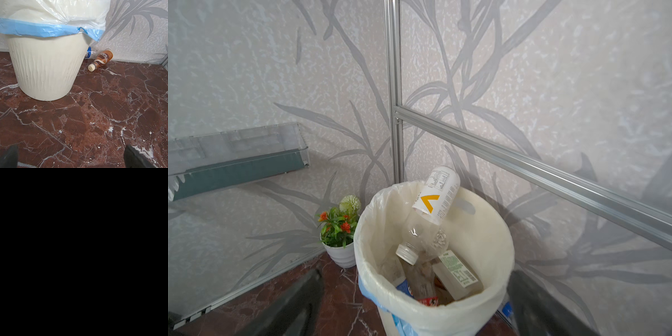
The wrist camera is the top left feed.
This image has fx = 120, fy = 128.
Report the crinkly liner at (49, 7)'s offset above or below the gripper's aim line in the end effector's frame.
4.3 in up.
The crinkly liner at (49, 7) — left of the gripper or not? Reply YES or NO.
YES.
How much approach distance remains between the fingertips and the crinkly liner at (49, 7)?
6.1 in.
